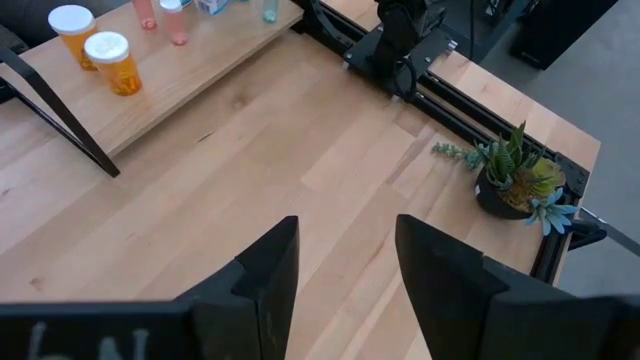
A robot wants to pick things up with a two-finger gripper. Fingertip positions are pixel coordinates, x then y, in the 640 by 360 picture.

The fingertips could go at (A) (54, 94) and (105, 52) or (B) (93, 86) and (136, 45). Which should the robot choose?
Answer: B

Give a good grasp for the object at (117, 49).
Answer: [[85, 72], [143, 57]]

